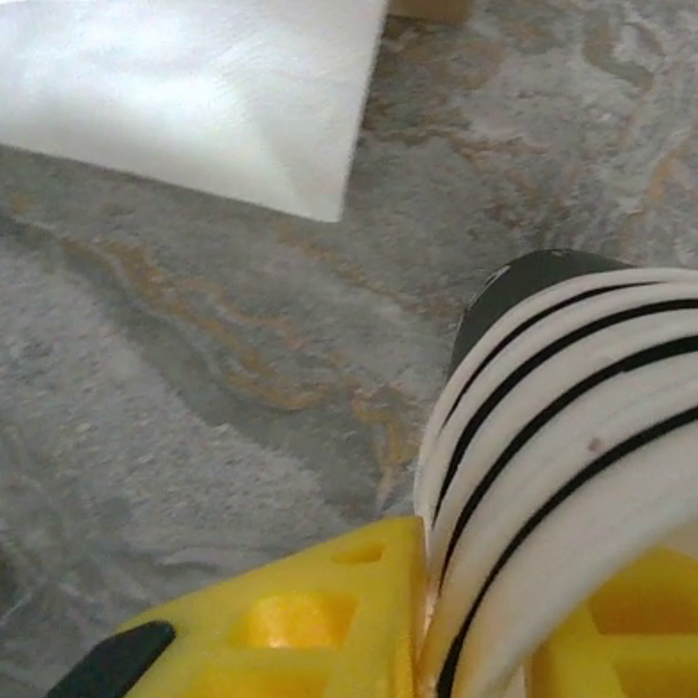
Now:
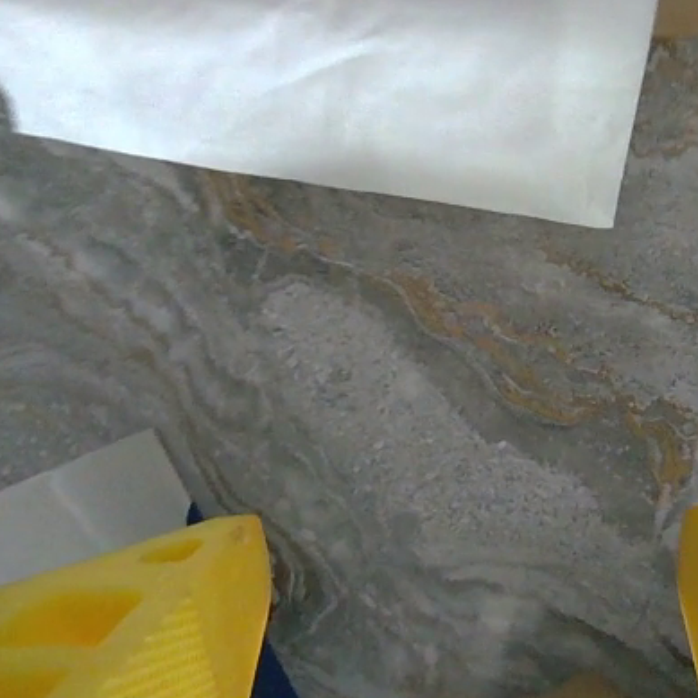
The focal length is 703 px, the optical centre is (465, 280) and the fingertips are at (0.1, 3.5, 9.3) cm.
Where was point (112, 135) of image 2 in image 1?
out of view
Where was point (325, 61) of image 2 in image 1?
out of view
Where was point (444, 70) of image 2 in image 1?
[145, 33]
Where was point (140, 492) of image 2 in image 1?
out of view
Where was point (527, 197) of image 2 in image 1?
[245, 182]
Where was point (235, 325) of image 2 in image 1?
out of view
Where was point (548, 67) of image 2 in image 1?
[267, 48]
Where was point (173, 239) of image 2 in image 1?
out of view
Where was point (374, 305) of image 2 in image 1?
[80, 275]
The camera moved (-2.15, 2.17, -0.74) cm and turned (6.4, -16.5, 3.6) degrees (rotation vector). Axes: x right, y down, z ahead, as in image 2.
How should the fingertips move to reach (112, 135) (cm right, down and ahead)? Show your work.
Same point in image 1: out of view, so can't triangulate
Depth ≈ 22.6 cm
Right of the camera ≈ -11.5 cm
Down from the camera ≈ -4.7 cm
From the fingertips = (right, down, depth) - fingertips = (-11.5, -4.7, 22.6) - (0.1, 3.5, 9.3) = (-11.6, -8.2, 13.3) cm
Between the fingers? no
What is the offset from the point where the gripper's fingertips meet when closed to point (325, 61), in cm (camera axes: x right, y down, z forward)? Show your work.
Same point in image 1: out of view, so can't triangulate
Depth ≈ 19.3 cm
Right of the camera = (x - centre x) × depth / focal length = (325 - 465) × 19.3 / 703 = -3.8 cm
Down from the camera = (y - centre y) × depth / focal length = (61 - 280) × 19.3 / 703 = -6.0 cm
From the fingertips = (right, down, depth) - fingertips = (-3.8, -6.0, 19.3) - (0.1, 3.5, 9.3) = (-3.9, -9.5, 10.0) cm
Between the fingers? no
